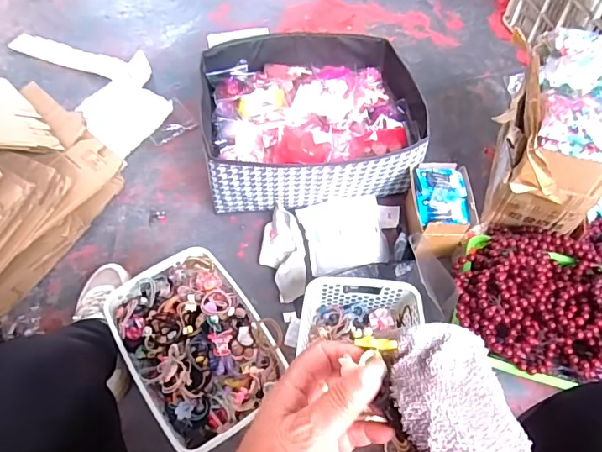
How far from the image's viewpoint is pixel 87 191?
932 mm

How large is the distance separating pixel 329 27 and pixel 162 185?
2.192 ft

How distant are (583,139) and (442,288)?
33.0 cm

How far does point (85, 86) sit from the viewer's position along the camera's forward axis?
1.15m

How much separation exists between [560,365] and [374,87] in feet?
2.09

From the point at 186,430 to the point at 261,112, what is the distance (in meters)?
0.58

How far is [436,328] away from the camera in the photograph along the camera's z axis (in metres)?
0.30

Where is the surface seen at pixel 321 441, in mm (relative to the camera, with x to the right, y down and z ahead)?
(11, 120, 261)

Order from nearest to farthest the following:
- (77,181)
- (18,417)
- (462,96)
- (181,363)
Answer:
(18,417)
(181,363)
(77,181)
(462,96)

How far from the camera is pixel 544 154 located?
735mm

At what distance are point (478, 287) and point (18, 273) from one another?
802mm

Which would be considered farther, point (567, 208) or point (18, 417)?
point (567, 208)

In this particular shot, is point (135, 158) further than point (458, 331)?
Yes

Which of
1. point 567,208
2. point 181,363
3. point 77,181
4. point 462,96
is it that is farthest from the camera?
point 462,96

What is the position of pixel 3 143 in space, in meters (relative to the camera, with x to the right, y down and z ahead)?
(-0.531, -0.148, 0.866)

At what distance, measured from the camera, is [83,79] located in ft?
3.83

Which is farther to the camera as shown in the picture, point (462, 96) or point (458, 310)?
point (462, 96)

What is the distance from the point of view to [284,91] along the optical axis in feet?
3.16

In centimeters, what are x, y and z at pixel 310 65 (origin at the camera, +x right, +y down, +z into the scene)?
(2.1, -35.6, 103.9)

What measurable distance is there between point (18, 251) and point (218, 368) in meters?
0.43

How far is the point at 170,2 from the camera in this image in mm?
1376

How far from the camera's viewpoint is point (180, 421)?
67.5cm

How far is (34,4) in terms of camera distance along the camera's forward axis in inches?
53.03
